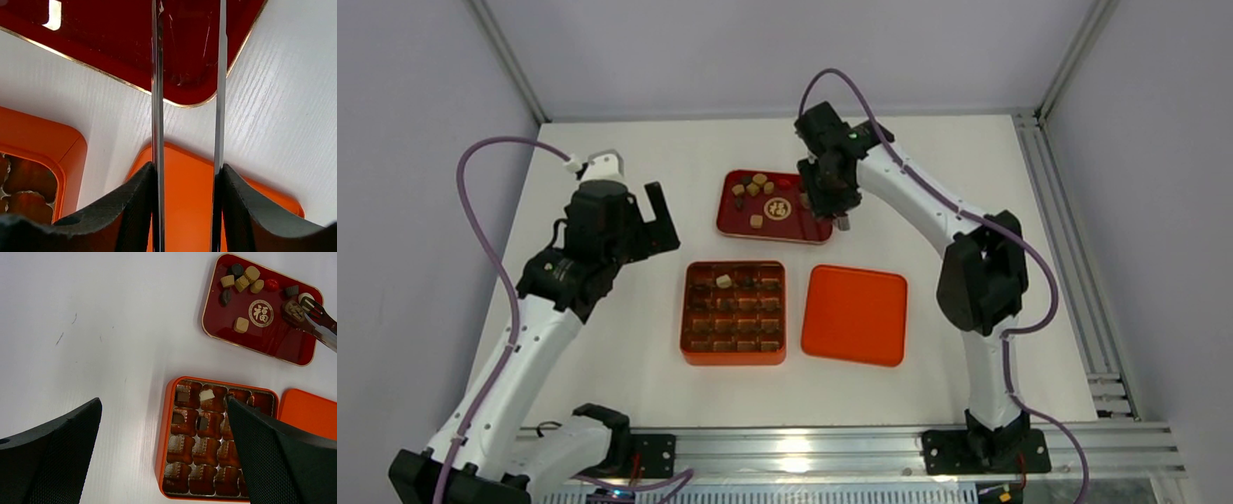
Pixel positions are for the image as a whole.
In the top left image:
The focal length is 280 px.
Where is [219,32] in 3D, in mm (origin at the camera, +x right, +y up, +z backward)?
(40, 73, -219)

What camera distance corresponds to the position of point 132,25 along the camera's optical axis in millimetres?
224

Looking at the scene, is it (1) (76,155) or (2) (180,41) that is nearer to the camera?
(2) (180,41)

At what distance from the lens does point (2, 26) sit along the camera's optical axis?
0.216 m

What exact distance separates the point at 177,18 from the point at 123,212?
0.577 feet

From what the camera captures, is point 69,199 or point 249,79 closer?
point 249,79

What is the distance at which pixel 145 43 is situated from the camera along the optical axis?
0.229 meters

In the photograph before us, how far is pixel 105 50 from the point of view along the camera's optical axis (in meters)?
0.233

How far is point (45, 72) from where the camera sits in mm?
246

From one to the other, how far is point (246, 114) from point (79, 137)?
151 mm

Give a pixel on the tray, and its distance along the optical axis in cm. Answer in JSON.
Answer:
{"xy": [184, 39], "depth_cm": 22.5}

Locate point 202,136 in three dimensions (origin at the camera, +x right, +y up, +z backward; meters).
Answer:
(0.032, -0.010, -0.260)

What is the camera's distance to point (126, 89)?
247 millimetres

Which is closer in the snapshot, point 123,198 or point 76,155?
point 123,198

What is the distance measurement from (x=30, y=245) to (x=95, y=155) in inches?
9.64

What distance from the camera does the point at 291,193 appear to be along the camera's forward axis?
280mm

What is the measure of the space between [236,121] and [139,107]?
8.7 centimetres

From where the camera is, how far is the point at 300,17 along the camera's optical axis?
8.31 inches
